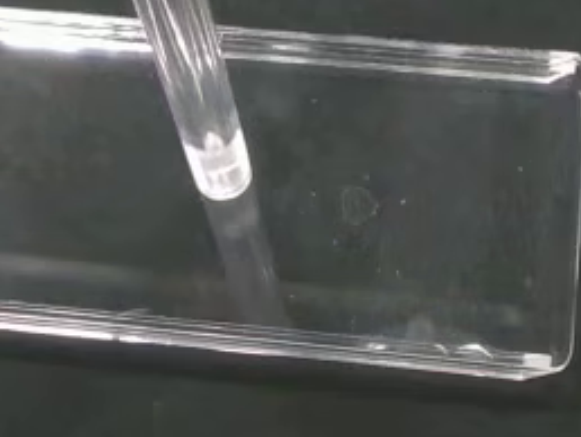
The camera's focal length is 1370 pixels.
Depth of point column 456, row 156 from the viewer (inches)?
15.0 in
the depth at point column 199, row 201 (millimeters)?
382 mm
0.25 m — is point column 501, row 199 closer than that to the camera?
nope
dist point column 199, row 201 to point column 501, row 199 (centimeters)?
8.3 cm
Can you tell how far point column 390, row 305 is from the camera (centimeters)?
36.5 cm
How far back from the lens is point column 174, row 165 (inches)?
15.3 in
